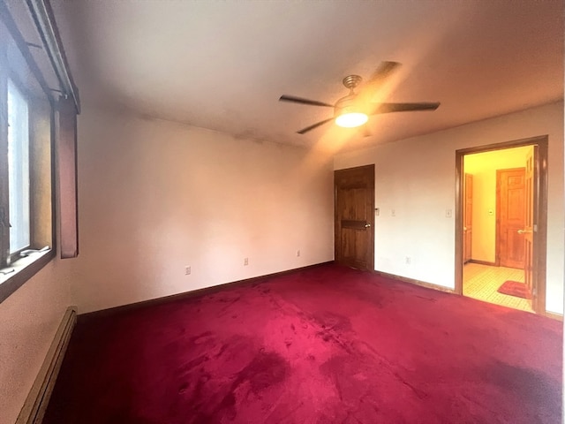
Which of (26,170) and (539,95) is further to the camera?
(539,95)

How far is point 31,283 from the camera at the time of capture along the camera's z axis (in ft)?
4.96

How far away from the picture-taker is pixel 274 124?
3205mm

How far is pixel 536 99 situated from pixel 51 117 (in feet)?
15.8

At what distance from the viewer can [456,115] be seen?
286 cm

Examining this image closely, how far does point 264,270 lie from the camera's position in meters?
4.04

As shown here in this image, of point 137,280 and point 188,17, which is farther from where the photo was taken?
point 137,280

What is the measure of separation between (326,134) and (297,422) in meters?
3.41

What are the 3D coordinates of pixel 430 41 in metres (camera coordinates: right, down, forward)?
(1.03, -1.19, 1.60)

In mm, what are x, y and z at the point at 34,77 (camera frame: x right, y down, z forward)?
(-1883, -1024, 1745)

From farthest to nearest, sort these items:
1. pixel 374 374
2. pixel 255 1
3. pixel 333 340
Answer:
1. pixel 333 340
2. pixel 374 374
3. pixel 255 1

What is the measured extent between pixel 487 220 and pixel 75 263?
7.25 meters

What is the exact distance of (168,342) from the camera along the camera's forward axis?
2.14 metres

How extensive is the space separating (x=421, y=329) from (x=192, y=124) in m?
3.72

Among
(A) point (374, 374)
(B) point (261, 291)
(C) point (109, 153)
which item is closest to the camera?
(A) point (374, 374)

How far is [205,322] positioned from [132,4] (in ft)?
8.78

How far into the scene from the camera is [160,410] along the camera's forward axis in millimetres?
1438

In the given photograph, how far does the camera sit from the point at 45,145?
6.55ft

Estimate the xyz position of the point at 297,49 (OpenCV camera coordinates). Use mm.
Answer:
(113, -1189, 1684)

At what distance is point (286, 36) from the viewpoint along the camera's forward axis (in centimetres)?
156

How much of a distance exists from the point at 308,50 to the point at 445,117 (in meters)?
2.28

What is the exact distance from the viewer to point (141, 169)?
2879 mm

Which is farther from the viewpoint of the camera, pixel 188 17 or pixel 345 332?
pixel 345 332
